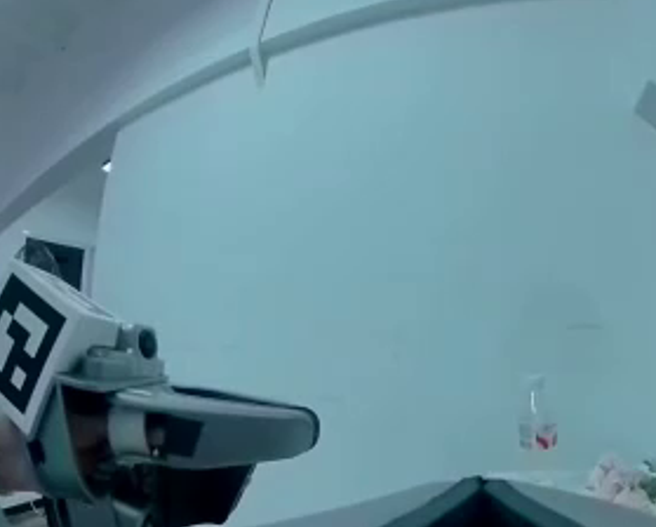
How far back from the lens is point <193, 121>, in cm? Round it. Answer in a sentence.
Measured from the camera, point <193, 121> is 155 cm away.
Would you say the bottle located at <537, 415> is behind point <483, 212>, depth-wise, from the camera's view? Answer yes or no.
No
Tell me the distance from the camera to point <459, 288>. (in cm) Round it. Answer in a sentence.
The scene depth at point <459, 288> is 83 cm.
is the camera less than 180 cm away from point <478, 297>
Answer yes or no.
Yes
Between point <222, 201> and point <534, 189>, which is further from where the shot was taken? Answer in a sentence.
For point <534, 189> versus point <222, 201>, the deeper object is point <222, 201>.
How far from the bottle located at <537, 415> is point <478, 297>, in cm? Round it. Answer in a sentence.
From point <478, 297> to the bottle located at <537, 415> it is 38 cm.
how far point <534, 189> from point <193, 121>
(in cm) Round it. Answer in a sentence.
A straight line from point <534, 189> to point <193, 121> would be 137 cm long.
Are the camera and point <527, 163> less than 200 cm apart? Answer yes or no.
Yes
